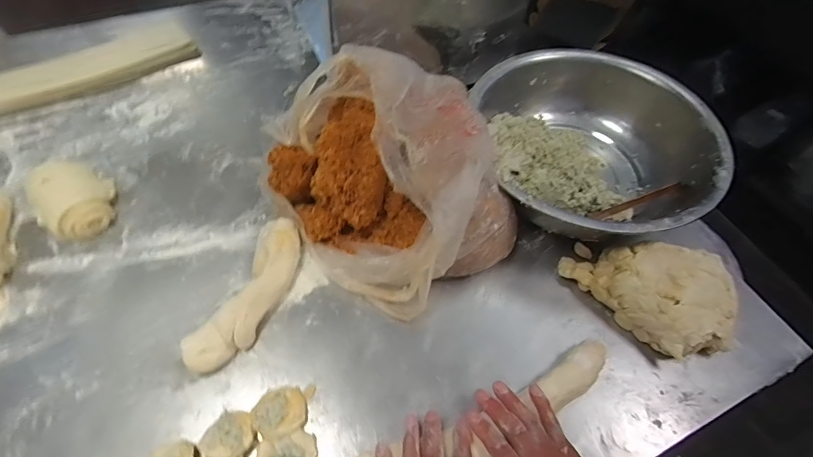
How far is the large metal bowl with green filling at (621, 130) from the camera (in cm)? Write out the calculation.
Edges: (485, 116), (718, 118)
Actual size ~ 38.8 cm
Size in pixels = sqrt((718 - 485)**2 + (118 - 116)**2) = 233 px
Focal length ~ 420 px
Distance = focal length * actual size / size in pixels = 420 * 38.8 / 233 = 69.9 cm
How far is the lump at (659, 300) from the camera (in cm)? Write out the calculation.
Edges: (557, 271), (738, 304)
Actual size ~ 25.4 cm
Size in pixels = sqrt((738 - 557)**2 + (304 - 271)**2) = 184 px
Distance = focal length * actual size / size in pixels = 420 * 25.4 / 184 = 58.0 cm
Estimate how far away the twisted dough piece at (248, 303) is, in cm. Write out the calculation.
Edges: (297, 228), (192, 372)
Actual size ~ 24.3 cm
Size in pixels = sqrt((297 - 192)**2 + (372 - 228)**2) = 178 px
Distance = focal length * actual size / size in pixels = 420 * 24.3 / 178 = 57.3 cm
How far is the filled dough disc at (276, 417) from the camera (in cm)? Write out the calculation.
Edges: (253, 424), (306, 400)
Actual size ~ 7.1 cm
Size in pixels = sqrt((306 - 253)**2 + (424 - 400)**2) = 58 px
Distance = focal length * actual size / size in pixels = 420 * 7.1 / 58 = 51.4 cm
